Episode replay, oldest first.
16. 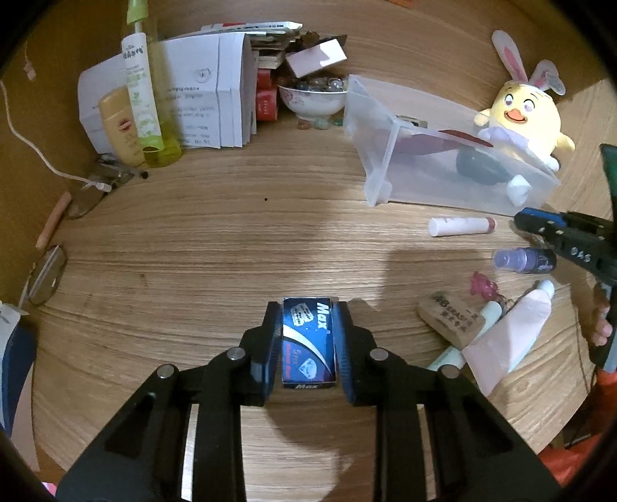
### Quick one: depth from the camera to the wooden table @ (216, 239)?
16.1 centimeters

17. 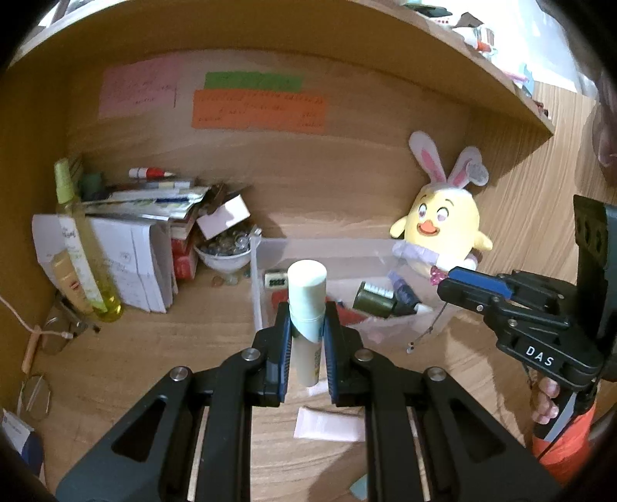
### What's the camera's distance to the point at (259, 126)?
32.2 centimeters

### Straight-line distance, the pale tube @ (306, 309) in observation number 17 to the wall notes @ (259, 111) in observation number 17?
32.1 centimeters

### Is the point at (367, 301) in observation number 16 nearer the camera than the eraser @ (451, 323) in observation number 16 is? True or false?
false

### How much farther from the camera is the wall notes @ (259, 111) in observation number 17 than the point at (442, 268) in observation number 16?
15.1 centimeters

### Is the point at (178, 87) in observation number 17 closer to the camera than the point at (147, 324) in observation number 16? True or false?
false

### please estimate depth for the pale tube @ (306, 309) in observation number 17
10.2 centimeters

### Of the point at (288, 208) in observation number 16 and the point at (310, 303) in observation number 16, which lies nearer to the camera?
the point at (310, 303) in observation number 16

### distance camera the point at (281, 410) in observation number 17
19.9 centimeters

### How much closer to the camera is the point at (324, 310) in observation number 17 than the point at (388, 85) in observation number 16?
12.3 centimeters

